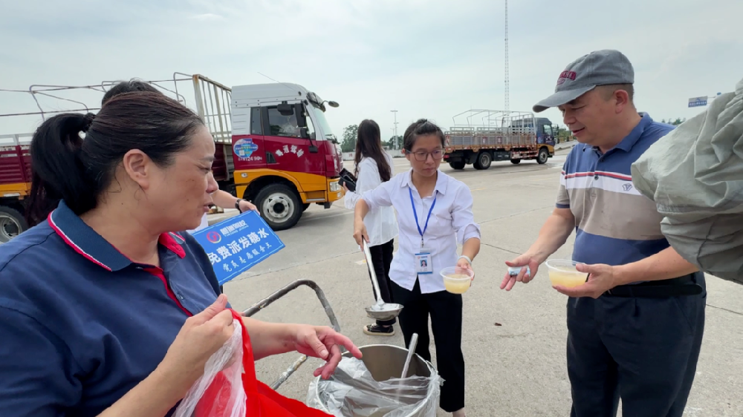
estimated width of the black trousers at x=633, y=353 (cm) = 42
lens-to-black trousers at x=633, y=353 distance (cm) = 133
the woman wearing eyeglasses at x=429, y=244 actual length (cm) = 125
